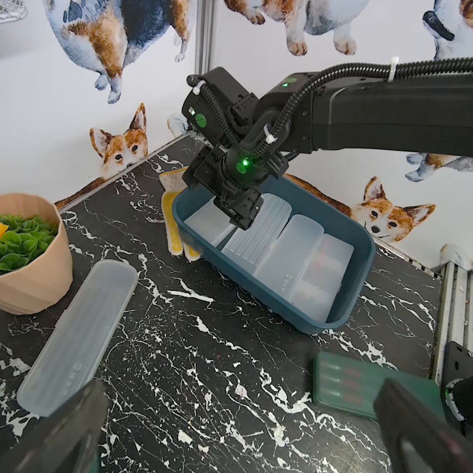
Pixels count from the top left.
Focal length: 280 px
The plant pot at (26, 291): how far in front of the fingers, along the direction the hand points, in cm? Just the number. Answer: 23.1
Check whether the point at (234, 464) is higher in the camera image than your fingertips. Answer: no
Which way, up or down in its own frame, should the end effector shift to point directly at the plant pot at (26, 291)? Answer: down
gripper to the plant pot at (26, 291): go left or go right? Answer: left
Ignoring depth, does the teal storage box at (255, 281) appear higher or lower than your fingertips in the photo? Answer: higher
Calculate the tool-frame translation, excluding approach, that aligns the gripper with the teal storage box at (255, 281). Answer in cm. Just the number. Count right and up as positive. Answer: +1.7, -17.1
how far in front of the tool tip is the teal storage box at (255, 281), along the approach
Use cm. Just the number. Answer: 30.4
